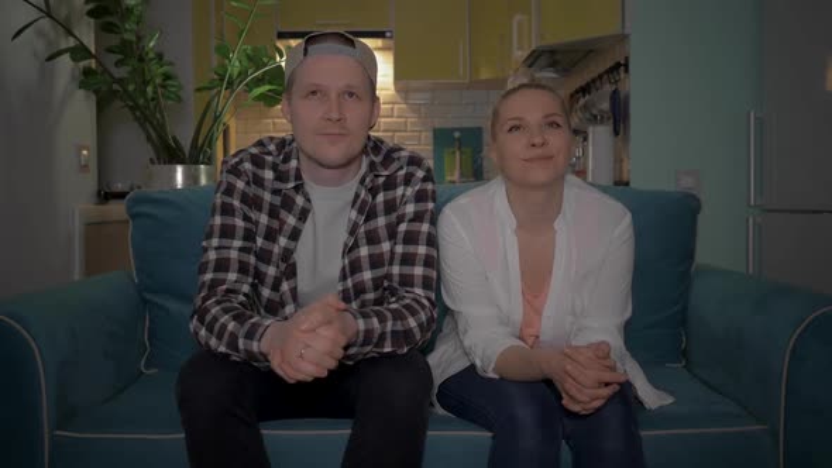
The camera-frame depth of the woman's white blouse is 220 cm.
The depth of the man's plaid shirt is 221 cm.
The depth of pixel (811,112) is 319 cm.
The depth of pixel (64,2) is 374 cm.
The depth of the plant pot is 364 cm.
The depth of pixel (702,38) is 348 cm.
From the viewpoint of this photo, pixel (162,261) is 249 cm away.
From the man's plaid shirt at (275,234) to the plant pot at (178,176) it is 152 cm.
